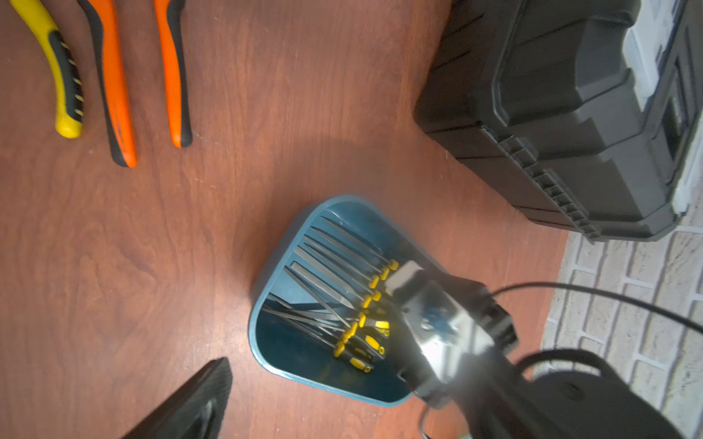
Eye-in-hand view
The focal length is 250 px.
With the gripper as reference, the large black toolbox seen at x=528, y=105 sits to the right.
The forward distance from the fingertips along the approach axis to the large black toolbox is 171 millimetres.
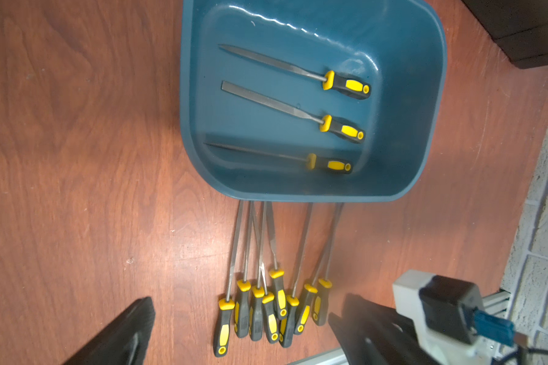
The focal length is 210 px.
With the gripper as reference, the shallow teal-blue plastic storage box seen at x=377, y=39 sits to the right.
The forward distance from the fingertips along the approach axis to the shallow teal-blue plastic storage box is 197 millimetres.
